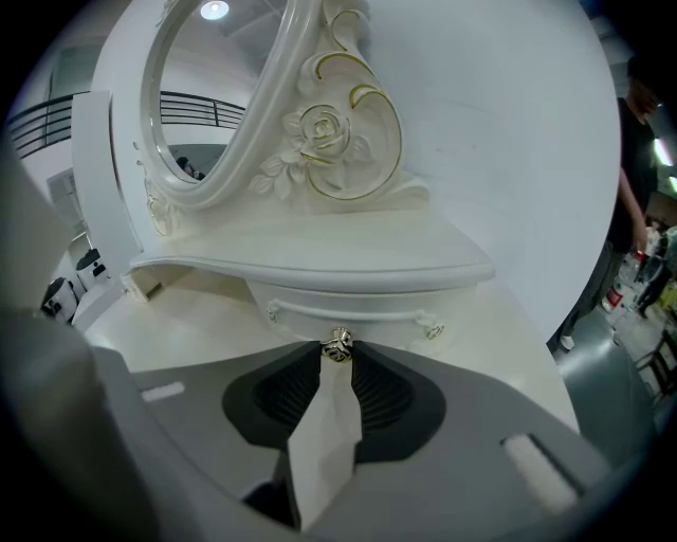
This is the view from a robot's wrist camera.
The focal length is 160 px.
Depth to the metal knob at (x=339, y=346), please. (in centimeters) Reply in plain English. Seen from the camera, the metal knob at (x=339, y=346) lies at a depth of 10.0 cm.
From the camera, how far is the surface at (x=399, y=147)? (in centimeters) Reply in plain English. The z-distance from the camera to the surface at (x=399, y=147) is 14.8 cm.
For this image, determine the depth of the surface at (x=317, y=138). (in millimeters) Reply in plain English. The z-distance from the camera to the surface at (x=317, y=138) is 149 mm.
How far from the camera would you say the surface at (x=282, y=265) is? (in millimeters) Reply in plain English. The camera sees the surface at (x=282, y=265) at a depth of 105 mm.
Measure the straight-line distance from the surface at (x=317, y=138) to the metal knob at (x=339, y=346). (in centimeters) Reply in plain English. From the surface at (x=317, y=138) to the metal knob at (x=339, y=346) it is 20.4 cm.
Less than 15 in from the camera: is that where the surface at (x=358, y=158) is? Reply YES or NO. YES
